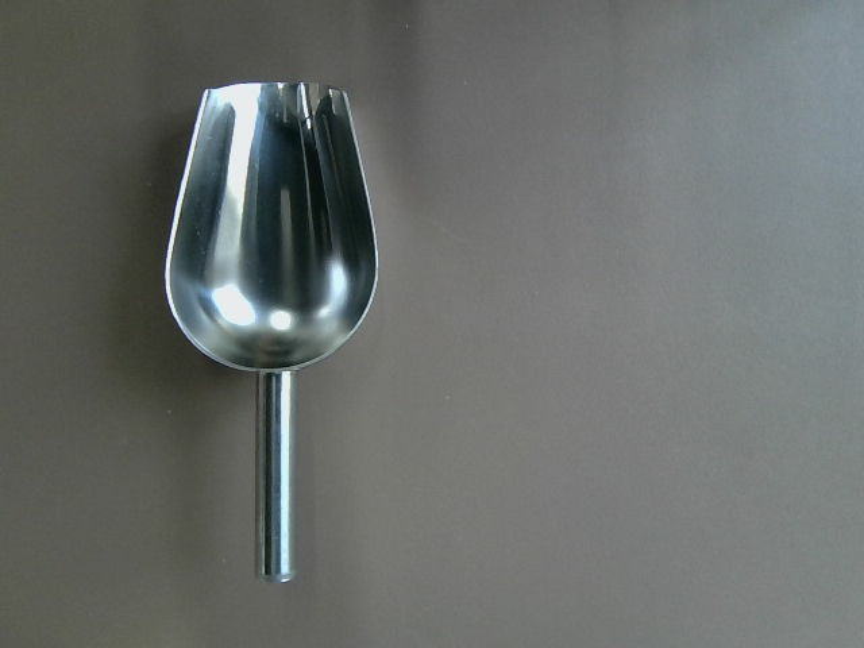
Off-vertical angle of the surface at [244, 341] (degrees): 57
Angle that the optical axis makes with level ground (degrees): 86
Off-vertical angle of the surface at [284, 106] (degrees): 85
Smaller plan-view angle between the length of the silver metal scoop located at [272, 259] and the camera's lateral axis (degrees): 90
